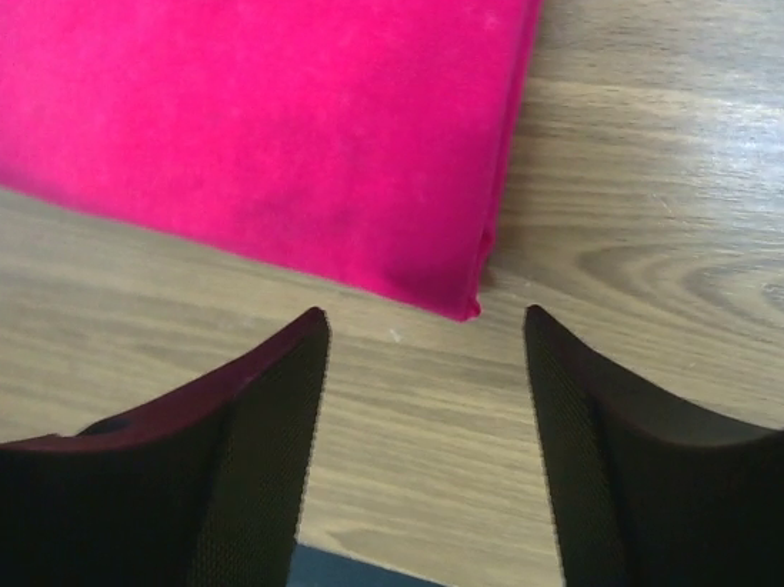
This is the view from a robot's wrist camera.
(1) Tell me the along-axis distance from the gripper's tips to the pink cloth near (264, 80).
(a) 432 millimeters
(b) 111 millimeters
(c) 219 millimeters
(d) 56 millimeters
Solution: d
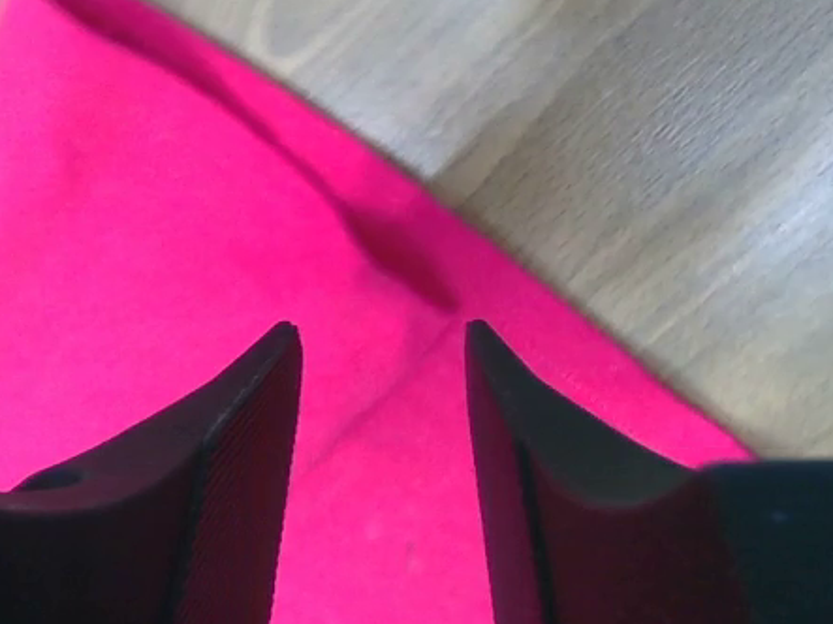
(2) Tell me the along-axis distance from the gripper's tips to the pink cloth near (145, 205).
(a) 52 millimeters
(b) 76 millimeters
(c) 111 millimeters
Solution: a
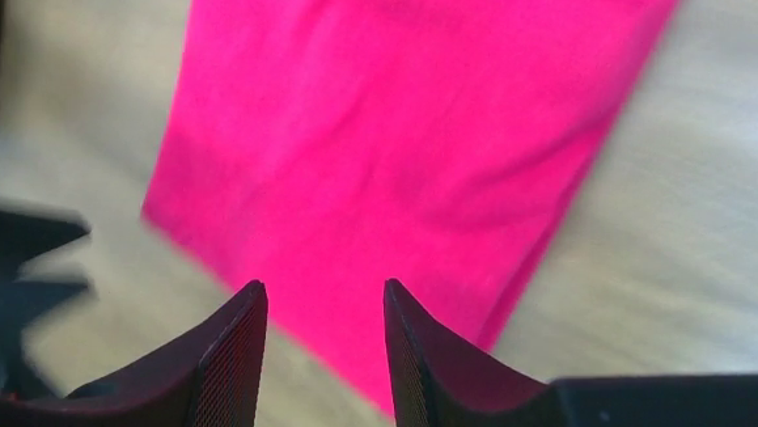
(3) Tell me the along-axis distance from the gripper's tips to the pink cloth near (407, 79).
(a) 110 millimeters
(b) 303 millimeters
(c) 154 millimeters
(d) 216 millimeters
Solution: a
